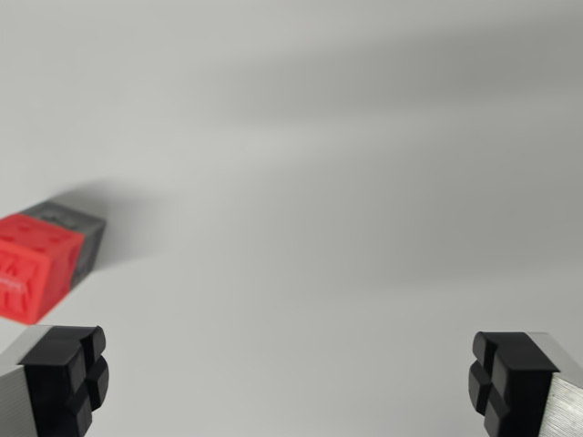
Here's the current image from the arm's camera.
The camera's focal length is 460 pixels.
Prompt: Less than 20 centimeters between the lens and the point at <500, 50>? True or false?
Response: False

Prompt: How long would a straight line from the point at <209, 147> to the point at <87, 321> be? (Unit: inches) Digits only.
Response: 7.9

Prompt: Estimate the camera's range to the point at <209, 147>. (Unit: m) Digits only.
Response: 0.395

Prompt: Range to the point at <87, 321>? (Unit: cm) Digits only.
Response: 43.3

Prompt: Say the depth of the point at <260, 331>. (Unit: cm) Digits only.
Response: 43.8

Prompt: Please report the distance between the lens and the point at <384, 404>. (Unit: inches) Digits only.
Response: 18.1

